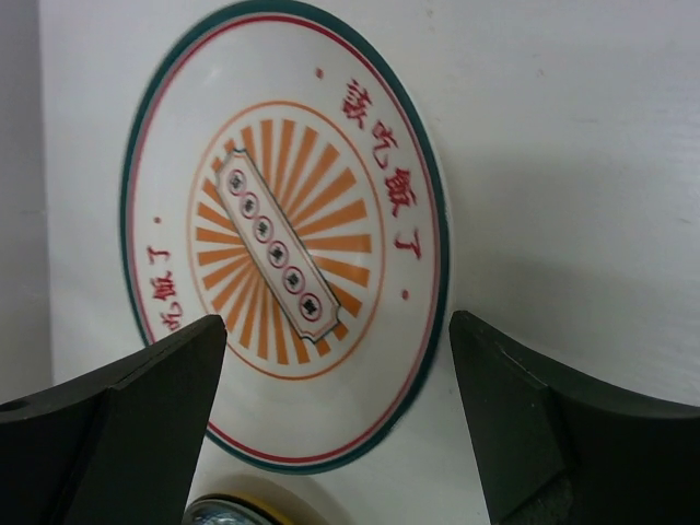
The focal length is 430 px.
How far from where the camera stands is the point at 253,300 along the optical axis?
0.190 metres

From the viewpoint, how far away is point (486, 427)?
0.110 meters

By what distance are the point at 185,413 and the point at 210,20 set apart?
16.0 centimetres

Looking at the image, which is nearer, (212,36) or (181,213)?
(212,36)

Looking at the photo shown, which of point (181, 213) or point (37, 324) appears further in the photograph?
point (37, 324)

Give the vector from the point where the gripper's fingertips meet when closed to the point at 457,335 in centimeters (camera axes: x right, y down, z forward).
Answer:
(3.9, 0.3, -1.1)

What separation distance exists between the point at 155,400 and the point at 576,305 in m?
0.116

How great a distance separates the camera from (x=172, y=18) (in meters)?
0.219

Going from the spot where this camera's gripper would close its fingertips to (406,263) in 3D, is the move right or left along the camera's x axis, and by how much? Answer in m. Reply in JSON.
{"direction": "right", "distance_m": 0.024}

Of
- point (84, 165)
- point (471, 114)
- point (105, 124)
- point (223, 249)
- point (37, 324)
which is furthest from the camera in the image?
point (37, 324)

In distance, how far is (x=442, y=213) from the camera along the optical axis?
0.464ft

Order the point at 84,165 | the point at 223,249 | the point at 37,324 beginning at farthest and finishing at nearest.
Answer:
1. the point at 37,324
2. the point at 84,165
3. the point at 223,249

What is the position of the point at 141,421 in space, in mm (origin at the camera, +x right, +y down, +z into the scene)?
(-45, 33, 91)

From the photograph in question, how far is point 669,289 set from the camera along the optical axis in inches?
4.47

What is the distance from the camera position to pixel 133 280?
226mm

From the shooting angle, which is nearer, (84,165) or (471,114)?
(471,114)

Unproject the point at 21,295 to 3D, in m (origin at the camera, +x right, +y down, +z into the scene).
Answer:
(-0.315, 0.029, 0.407)

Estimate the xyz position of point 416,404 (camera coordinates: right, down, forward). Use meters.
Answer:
(0.024, 0.052, 0.162)

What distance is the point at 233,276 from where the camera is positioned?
0.643 feet

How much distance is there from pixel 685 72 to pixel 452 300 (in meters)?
0.088

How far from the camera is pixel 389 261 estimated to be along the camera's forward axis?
0.502 ft

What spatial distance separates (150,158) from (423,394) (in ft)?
0.566

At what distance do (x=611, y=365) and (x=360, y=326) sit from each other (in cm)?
8.2

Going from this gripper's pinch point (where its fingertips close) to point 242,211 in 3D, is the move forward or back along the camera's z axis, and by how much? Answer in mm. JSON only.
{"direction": "forward", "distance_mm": 40}

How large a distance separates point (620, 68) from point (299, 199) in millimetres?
112

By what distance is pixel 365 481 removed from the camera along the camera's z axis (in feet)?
0.594

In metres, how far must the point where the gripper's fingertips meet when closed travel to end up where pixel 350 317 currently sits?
0.016
